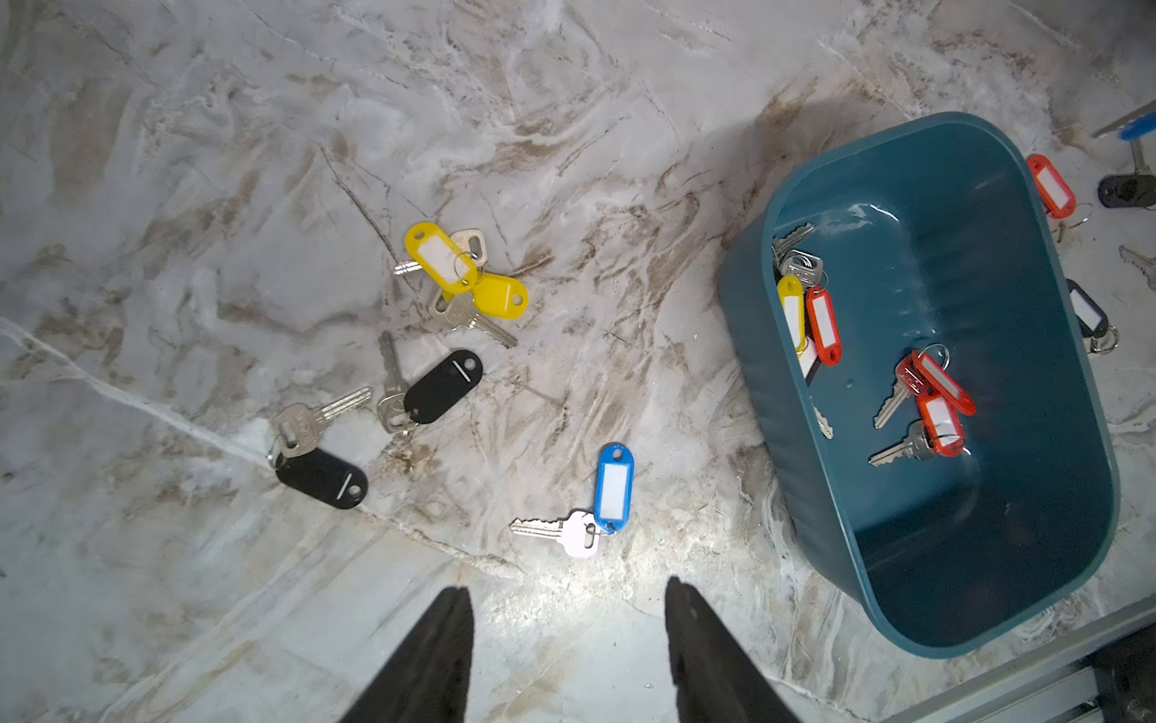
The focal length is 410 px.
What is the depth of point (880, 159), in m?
0.215
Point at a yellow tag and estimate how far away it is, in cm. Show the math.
Pixel: (447, 262)
Edges: (413, 226), (472, 287)
Size in pixels = √((472 − 413)² + (287 − 226)²) = 85 px
Actual size ≈ 4.8 cm
Distance = focal length × actual size ÷ size in pixels = 410 × 4.8 ÷ 85 = 23.2 cm
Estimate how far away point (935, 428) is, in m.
0.269
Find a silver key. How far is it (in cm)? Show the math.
Pixel: (575, 531)
Edges: (515, 534), (597, 534)
Size in pixels = 597 − 515 = 82 px
Actual size ≈ 4.8 cm
Distance = focal length × actual size ÷ size in pixels = 410 × 4.8 ÷ 82 = 24.0 cm
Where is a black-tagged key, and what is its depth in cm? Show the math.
Pixel: (439, 390)
Edges: (409, 414), (478, 358)
Size in pixels = √((478 − 409)² + (414 − 358)²) = 89 px
Actual size ≈ 4.7 cm
Distance = focal length × actual size ÷ size in pixels = 410 × 4.7 ÷ 89 = 21.7 cm
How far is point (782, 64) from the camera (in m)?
0.265
